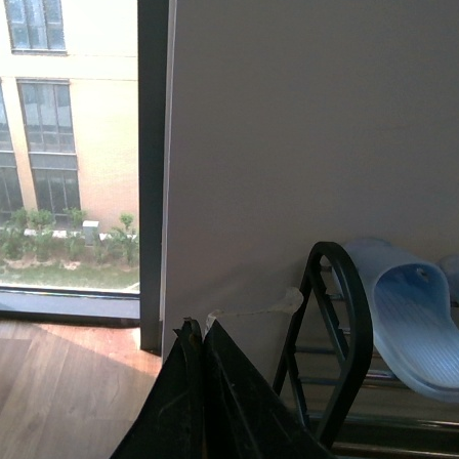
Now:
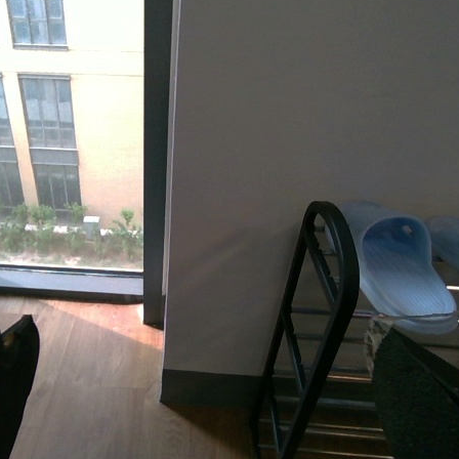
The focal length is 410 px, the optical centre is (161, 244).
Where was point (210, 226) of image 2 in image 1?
[207, 255]
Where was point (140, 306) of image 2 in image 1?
[137, 330]
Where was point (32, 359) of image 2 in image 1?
on the gripper
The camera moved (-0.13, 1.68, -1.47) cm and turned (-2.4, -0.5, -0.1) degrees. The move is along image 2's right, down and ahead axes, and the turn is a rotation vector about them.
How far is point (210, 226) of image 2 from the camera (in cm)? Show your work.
Same point in image 1: (207, 255)
Lens distortion: small
Corrected for the turn = (207, 255) rotated by (2.4, 0.5, 0.1) degrees = (211, 238)
Parallax in y = 238 - 226 = 12 px
Pixels from centre = 238 - 244 = -6 px
Depth = (focal length * move down - pixels from centre * move ahead) / parallax = (410 * 1.68 - (-6) * (-1.47)) / 12 = (688.8 - 8.82) / 12 = 679.98 / 12 = 56.7 cm
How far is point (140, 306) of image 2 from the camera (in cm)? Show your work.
Same point in image 1: (137, 330)
Lens distortion: small
Corrected for the turn = (137, 330) rotated by (2.4, 0.5, 0.1) degrees = (141, 312)
Parallax in y = 312 - 306 = 6 px, too small to triangulate
Depth by eye: about 110.4 cm
